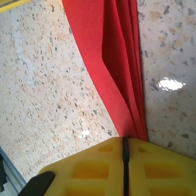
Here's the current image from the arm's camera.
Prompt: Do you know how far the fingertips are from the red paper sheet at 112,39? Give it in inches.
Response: Close to 1.9 inches.

